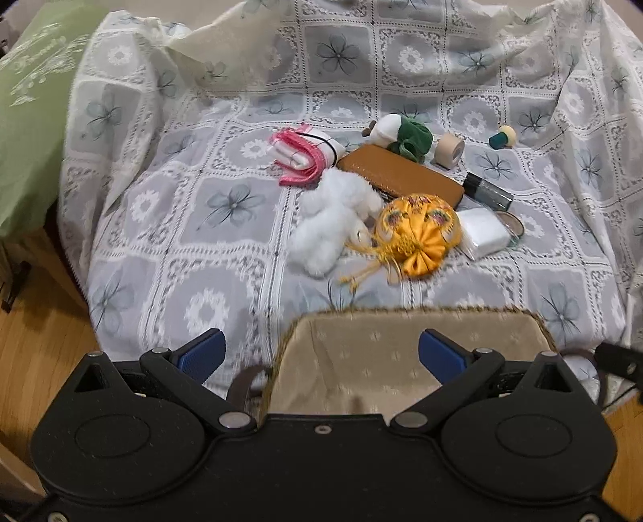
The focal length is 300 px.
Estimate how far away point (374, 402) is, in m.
0.261
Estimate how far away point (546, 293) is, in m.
0.254
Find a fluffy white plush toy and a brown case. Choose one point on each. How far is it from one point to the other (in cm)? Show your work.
Fluffy white plush toy: pixel (336, 211), depth ≈ 26.6 cm
Brown case: pixel (387, 171), depth ≈ 34.3 cm
Gap in the image plane ≈ 9.1 cm
Depth gap = 34.3 − 26.6 = 7.7 cm
Straight-line distance = √(gap in the image plane² + depth gap²) = √(9.1² + 7.7²) = 11.9 cm
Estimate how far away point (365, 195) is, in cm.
28.1
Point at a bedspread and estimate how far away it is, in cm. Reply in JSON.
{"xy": [177, 220], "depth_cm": 30.7}
